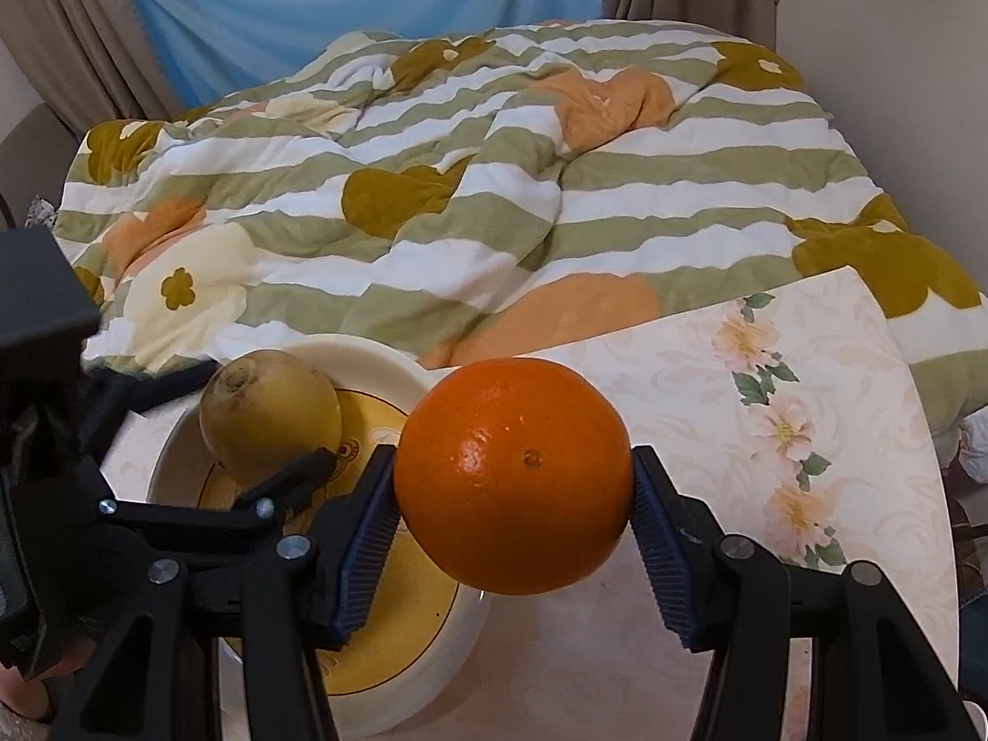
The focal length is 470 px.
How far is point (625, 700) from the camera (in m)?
0.148
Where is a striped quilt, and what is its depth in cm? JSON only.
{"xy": [512, 189], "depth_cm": 52.0}
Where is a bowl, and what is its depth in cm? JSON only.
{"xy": [425, 623], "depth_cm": 17.3}
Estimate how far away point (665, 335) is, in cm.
24.9
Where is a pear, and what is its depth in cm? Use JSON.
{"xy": [269, 408], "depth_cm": 17.8}
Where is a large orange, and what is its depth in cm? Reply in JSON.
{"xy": [512, 469], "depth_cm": 9.0}
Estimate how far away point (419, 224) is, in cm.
50.1
